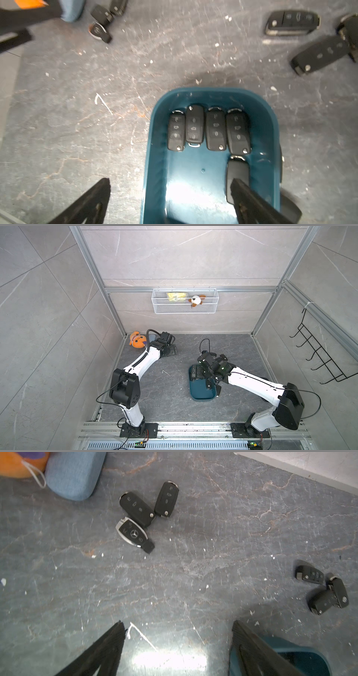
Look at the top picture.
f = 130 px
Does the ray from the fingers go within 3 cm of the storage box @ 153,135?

nope

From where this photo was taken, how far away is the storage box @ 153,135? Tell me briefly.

The storage box @ 153,135 lies at roughly 19.5 cm from the camera.

